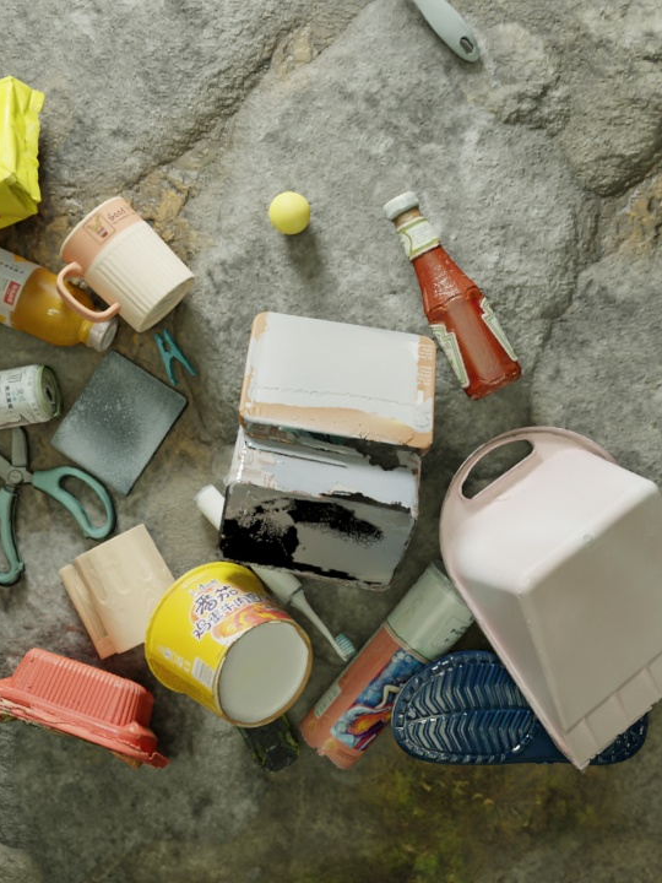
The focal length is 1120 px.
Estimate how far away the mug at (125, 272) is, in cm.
108.5
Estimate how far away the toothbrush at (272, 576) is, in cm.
111.1
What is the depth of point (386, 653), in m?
1.062
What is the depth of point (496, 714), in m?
1.034
